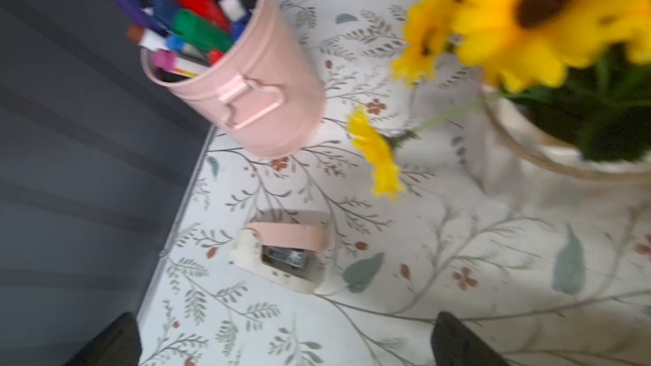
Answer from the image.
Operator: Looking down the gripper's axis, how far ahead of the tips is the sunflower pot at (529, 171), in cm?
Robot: 5.4 centimeters
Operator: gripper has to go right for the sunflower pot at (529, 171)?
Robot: yes
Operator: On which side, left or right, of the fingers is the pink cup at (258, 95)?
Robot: left
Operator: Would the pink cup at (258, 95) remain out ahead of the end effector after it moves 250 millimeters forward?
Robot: no
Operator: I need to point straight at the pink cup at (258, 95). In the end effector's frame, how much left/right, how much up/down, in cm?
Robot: 1.6 centimeters to the left; 3.5 centimeters up
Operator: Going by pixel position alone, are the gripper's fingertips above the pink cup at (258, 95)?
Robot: no
